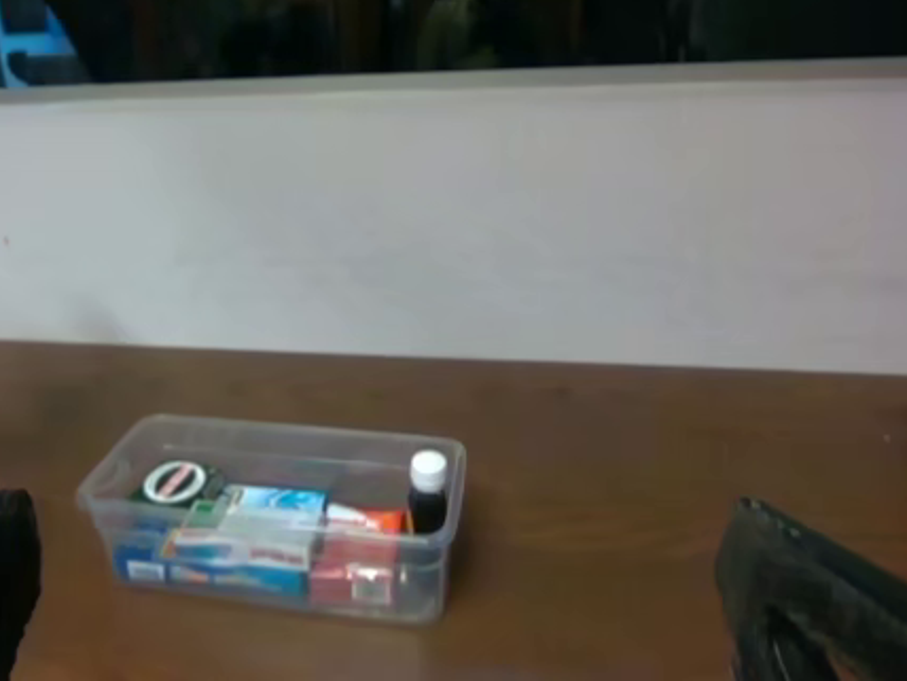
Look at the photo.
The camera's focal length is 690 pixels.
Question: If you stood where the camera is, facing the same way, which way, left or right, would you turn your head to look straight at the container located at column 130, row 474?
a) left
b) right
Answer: a)

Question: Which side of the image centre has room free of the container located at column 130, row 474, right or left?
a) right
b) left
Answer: a)

